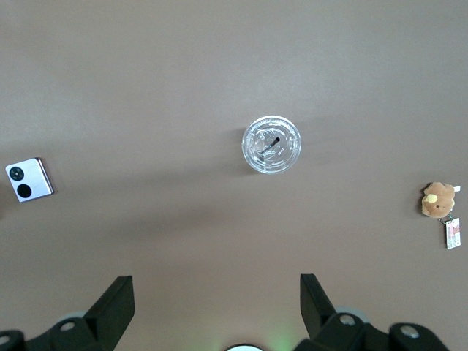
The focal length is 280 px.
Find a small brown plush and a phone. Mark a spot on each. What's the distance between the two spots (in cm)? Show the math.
Small brown plush: at (437, 201), depth ~ 59.7 cm
Phone: at (29, 180), depth ~ 61.1 cm
Gap in the image plane ~ 88.0 cm
Depth gap = 61.1 - 59.7 = 1.4 cm
Distance = sqrt(gap in the image plane**2 + depth gap**2) = sqrt(88.0**2 + 1.4**2) = 88.0 cm
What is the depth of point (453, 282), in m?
0.663
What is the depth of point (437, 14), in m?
0.556
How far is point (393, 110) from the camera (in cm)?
59.1
